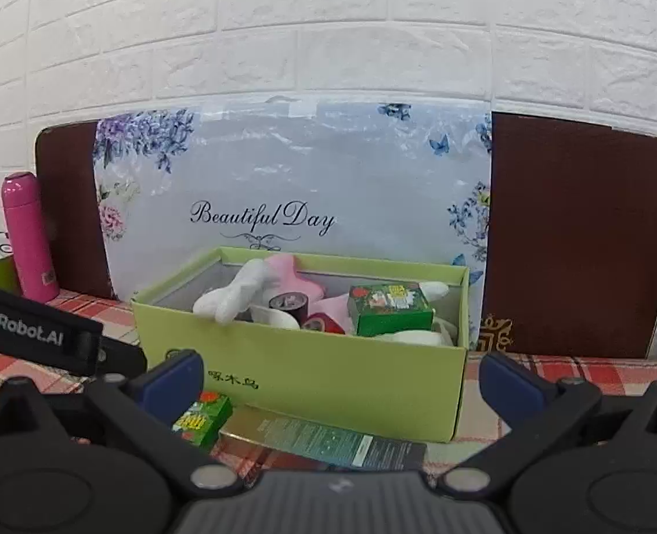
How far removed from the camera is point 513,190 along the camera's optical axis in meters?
0.379

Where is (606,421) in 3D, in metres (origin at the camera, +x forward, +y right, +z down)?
(0.073, 0.059, 0.034)

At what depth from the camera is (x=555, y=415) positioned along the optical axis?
0.238 feet

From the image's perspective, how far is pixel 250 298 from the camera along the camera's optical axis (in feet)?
1.092

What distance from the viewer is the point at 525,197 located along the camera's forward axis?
14.84 inches

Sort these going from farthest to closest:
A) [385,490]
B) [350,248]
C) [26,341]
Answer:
[350,248] → [26,341] → [385,490]

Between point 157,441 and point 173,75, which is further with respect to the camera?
point 173,75

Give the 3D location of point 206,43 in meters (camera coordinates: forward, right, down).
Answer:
(0.438, -0.143, -0.258)

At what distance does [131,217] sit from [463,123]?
40.7 centimetres

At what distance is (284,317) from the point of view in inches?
12.43

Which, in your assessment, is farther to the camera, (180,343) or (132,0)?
(132,0)

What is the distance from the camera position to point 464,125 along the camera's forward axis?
14.67 inches

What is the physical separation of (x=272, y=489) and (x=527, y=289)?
1.326 feet

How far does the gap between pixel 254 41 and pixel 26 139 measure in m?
0.448

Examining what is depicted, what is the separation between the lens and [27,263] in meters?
0.530

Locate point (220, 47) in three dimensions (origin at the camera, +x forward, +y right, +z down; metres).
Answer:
(0.435, -0.125, -0.249)

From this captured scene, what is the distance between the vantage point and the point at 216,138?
444 millimetres

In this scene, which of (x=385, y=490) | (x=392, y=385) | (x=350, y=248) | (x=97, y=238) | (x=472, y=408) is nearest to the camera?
(x=385, y=490)

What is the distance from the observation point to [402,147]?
0.395 metres

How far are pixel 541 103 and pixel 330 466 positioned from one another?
372 millimetres

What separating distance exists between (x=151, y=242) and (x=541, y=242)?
0.448m

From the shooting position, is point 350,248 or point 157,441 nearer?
point 157,441

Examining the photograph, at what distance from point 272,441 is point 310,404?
4.8cm
